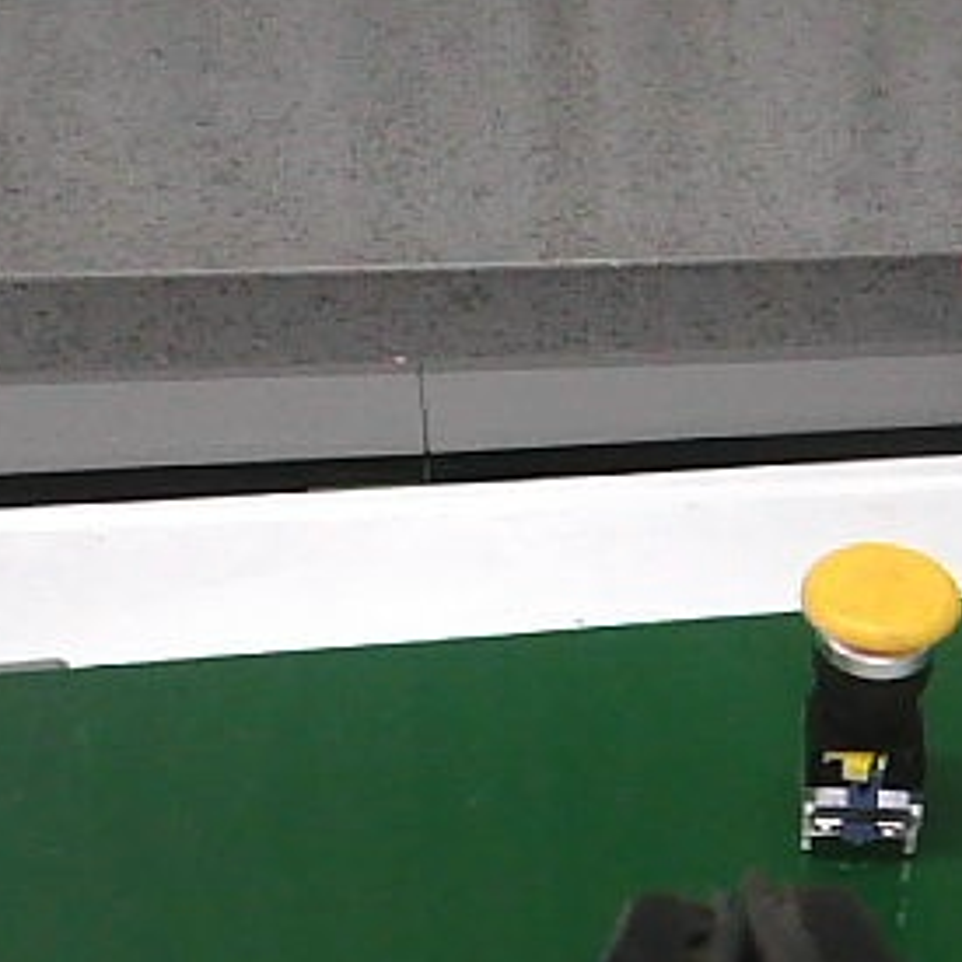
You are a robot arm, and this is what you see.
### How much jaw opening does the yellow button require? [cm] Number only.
3.7

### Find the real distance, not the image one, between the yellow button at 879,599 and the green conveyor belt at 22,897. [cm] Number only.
21.8

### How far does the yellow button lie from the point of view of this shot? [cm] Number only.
40.2

